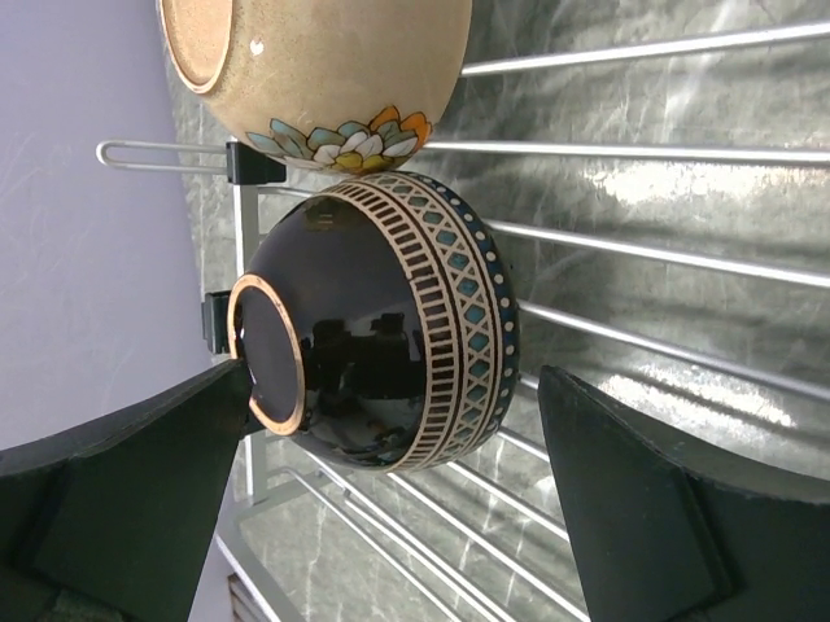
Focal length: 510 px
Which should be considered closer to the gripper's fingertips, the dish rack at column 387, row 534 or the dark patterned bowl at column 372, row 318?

The dark patterned bowl.

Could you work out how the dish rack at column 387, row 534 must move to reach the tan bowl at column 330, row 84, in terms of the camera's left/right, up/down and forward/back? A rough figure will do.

Left by 8 mm; up by 207 mm; back by 175 mm.

